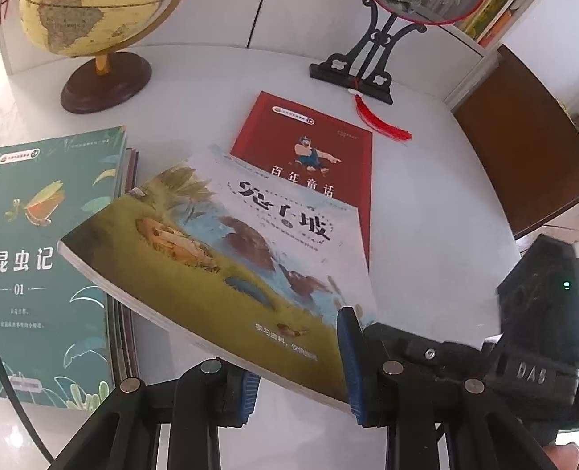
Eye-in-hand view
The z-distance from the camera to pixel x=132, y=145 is 25.1 cm.
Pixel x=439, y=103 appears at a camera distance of 53.1 cm.
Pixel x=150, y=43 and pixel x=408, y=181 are 47.3 cm apart.
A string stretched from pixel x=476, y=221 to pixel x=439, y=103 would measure 33.6 cm.
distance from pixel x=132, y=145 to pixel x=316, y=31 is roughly 35.8 cm
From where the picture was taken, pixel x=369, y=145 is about 35.1 cm away.
